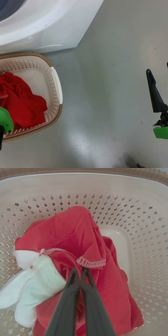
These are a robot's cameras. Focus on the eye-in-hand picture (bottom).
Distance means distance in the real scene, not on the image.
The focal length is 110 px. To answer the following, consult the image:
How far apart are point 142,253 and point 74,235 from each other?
0.14 m

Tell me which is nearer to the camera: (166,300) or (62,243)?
(62,243)

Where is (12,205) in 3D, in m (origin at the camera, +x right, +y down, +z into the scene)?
(-0.096, -0.062, 0.148)

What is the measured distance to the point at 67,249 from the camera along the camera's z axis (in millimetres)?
109

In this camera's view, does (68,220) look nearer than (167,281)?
Yes

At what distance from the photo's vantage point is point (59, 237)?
0.355 feet

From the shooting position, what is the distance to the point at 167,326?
0.469 ft

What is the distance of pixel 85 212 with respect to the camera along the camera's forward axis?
0.348 ft

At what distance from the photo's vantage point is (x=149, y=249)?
179 mm

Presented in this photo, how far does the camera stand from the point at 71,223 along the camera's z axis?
105 millimetres

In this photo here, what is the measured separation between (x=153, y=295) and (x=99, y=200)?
166 mm

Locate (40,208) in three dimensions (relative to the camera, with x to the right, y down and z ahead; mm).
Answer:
(-65, -64, 166)

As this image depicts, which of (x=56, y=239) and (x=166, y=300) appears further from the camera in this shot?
(x=166, y=300)

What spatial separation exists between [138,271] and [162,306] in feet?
0.20

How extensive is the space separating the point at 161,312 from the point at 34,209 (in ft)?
0.76

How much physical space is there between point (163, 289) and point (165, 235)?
76 mm

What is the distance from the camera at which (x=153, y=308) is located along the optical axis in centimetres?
16.7

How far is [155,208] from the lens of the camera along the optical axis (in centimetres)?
14.8

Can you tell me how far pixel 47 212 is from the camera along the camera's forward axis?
0.576 ft

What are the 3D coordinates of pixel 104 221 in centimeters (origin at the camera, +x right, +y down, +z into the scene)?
(4.0, -5.9, 21.8)

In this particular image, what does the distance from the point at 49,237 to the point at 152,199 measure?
0.14 meters
